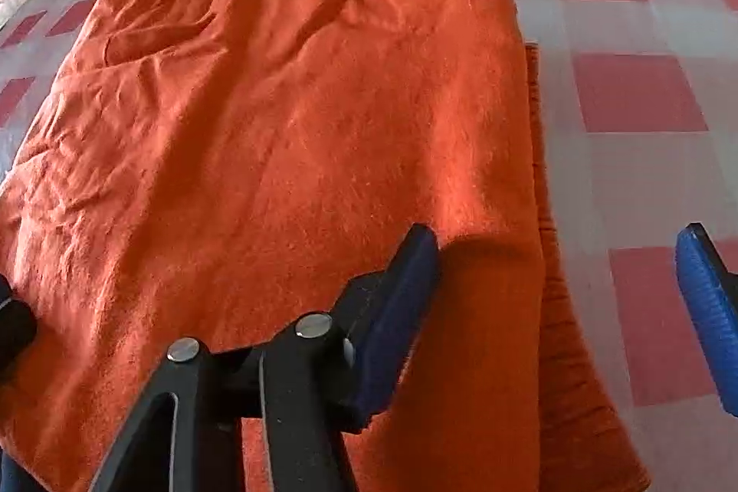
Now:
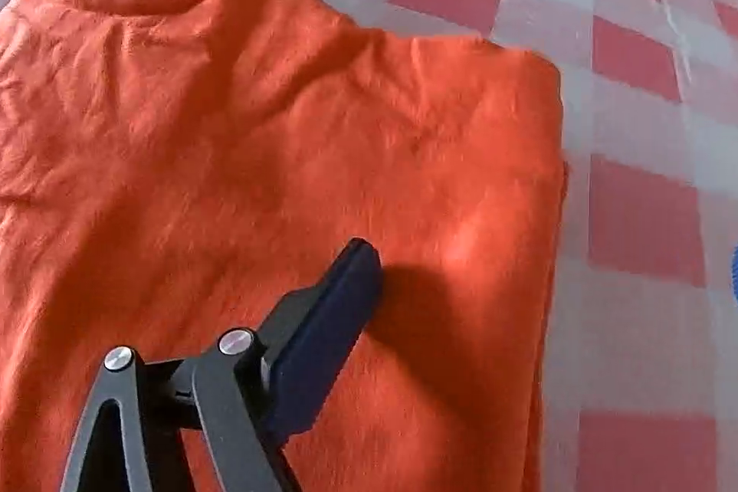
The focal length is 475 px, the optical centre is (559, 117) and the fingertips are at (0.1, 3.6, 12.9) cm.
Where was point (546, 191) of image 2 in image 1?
[510, 51]
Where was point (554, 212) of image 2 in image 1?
[522, 64]
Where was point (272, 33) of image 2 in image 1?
[273, 17]
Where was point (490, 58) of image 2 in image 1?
out of view
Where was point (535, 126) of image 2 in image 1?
[491, 9]
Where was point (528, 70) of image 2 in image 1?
out of view
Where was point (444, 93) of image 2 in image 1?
[416, 8]
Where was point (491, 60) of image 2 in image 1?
out of view
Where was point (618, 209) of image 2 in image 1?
[604, 88]
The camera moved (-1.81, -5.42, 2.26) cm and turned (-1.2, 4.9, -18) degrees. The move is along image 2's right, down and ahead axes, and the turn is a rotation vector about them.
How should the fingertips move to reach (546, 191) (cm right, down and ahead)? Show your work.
Same point in image 1: (510, 51)
Lens distortion: small
Corrected for the turn = (510, 51) rotated by (1.2, -4.9, 18) degrees = (494, 22)
Parallax in y = 22 - 191 = -169 px
Pixels from centre = 22 - 117 = -95 px
Depth = (focal length * move down - pixels from centre * move ahead) / parallax = (475 * (-5.42) - (-95) * 2.26) / (-169) = (-2574.5 - (-214.7)) / (-169) = -2359.8 / (-169) = 14.0 cm
Right of the camera = (x - centre x) * depth / focal length = (546 - 559) * 14.0 / 475 = -0.4 cm
Down from the camera = (y - centre y) * depth / focal length = (191 - 117) * 14.0 / 475 = 2.2 cm
From the fingertips = (right, down, depth) - fingertips = (-0.4, 2.2, 14.0) - (0.1, 3.6, 12.9) = (-0.5, -1.4, 1.1) cm
If I closed now, would that point be between the fingertips? maybe
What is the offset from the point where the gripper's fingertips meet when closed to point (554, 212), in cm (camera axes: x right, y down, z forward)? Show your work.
Same point in image 1: (522, 64)
Lens distortion: small
Corrected for the turn = (522, 64) rotated by (1.2, -4.9, 18) degrees = (501, 38)
Parallax in y = 38 - 212 = -174 px
Pixels from centre = 38 - 117 = -79 px
Depth = (focal length * move down - pixels from centre * move ahead) / parallax = (475 * (-5.42) - (-79) * 2.26) / (-174) = (-2574.5 - (-178.54)) / (-174) = -2395.96 / (-174) = 13.8 cm
Right of the camera = (x - centre x) * depth / focal length = (554 - 559) * 13.8 / 475 = -0.1 cm
Down from the camera = (y - centre y) * depth / focal length = (212 - 117) * 13.8 / 475 = 2.8 cm
From the fingertips = (right, down, depth) - fingertips = (-0.1, 2.8, 13.8) - (0.1, 3.6, 12.9) = (-0.2, -0.8, 0.9) cm
If I closed now, would that point be between the fingertips? maybe
